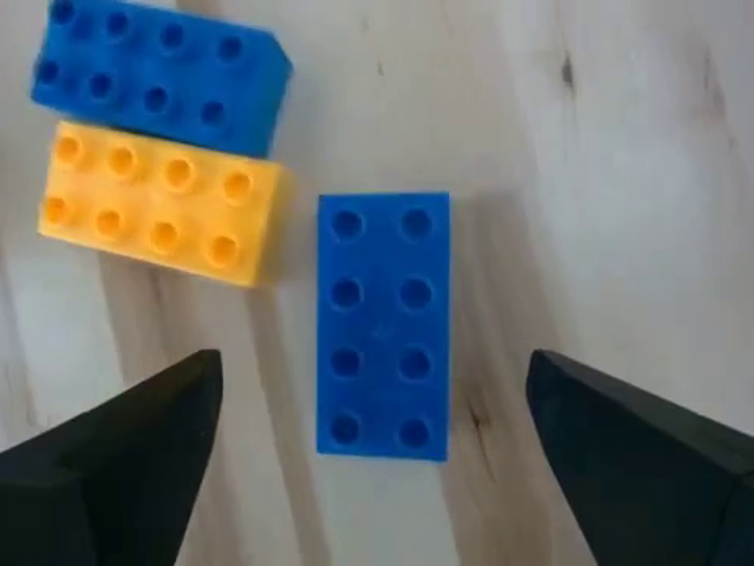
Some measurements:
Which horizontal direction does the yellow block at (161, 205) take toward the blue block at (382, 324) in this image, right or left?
Right.
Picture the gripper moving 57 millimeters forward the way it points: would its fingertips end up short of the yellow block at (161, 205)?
No.
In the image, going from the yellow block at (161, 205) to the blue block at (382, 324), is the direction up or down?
Down.
